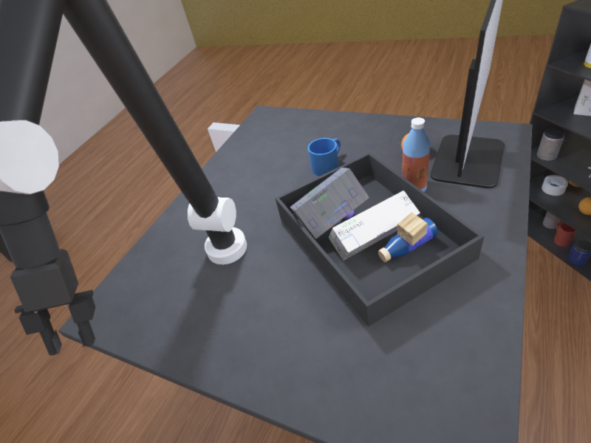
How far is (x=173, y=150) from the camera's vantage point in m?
0.73

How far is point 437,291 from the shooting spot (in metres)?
0.83

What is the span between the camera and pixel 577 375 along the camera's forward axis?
1508 millimetres

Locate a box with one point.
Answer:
(371, 225)

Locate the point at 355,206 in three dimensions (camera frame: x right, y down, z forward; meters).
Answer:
(0.145, -0.036, 0.942)

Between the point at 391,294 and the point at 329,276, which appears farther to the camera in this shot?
the point at 329,276

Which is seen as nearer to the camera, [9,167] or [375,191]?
[9,167]

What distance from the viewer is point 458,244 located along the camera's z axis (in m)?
0.90

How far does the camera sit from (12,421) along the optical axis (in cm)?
175.1

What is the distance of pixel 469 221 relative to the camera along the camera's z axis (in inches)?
37.55

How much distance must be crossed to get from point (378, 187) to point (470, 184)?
0.24m

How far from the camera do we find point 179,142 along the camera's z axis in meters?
0.73

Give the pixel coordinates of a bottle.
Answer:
(416,155)

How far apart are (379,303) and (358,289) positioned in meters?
0.10

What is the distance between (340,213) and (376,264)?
147mm

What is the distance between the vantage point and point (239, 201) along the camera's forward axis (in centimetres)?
115.0

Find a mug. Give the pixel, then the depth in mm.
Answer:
(323,159), 1127 mm

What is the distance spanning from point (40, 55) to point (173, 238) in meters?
0.68

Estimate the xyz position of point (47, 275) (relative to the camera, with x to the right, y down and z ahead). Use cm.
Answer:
(-30.4, 6.7, 48.1)

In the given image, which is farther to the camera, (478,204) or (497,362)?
(478,204)
